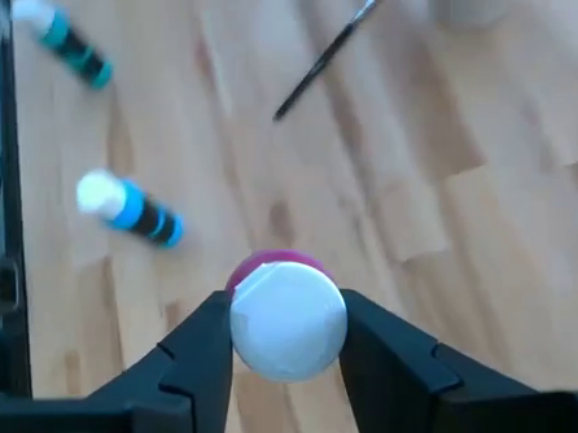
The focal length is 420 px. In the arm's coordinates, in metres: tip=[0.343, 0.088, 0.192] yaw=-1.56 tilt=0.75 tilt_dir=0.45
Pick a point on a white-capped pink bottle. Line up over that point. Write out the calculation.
White-capped pink bottle: at (288, 318)
Going straight down, the gripper lands at: (289, 303)
Gap right in the picture ≈ 0.004 m
Gap up in the picture ≈ -0.005 m
Picture right, in the arm's axes = (cos(yaw), sin(yaw)) = (cos(-1.56), sin(-1.56)) = (0.011, -1.000)
Picture up, in the arm's axes = (-sin(yaw), cos(yaw)) = (1.000, 0.011)
Move = gap right × picture right + gap up × picture up = 0.004 × (0.011, -1.000) + (-0.005) × (1.000, 0.011) = (-0.005, -0.004) m
Target = tip + move = (0.343, 0.088) + (-0.005, -0.004) = (0.338, 0.084) m
Distance to move = √((-0.005)² + (-0.004)²) = 0.006 m
Already lined up (within 0.02 m)? 0.006 < 0.02, so yes
